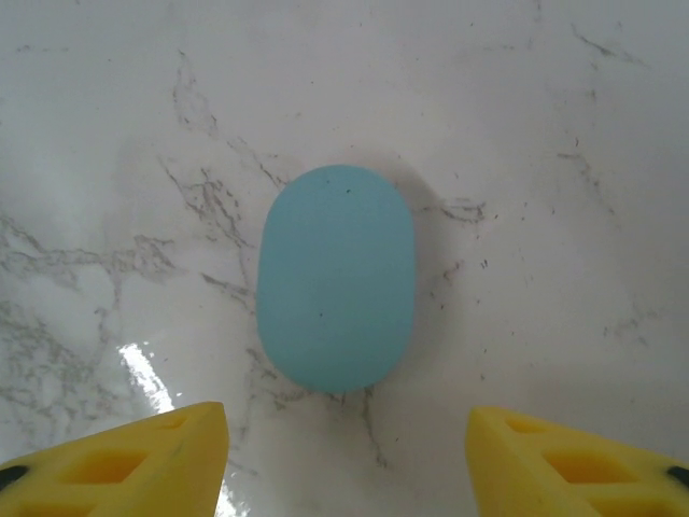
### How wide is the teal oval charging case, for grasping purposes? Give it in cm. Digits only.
4.2

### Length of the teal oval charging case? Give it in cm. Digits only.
6.1

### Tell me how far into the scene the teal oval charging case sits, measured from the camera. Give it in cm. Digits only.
11.0

